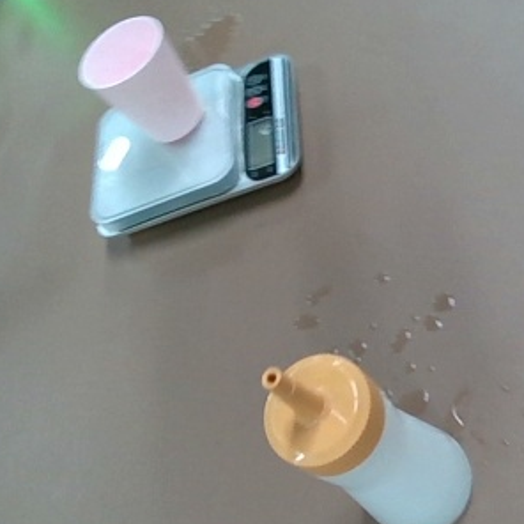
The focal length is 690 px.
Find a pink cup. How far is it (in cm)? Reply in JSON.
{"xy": [133, 68], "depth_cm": 53.5}
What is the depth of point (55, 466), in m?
0.558
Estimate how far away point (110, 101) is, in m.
0.558
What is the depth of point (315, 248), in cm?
55.2
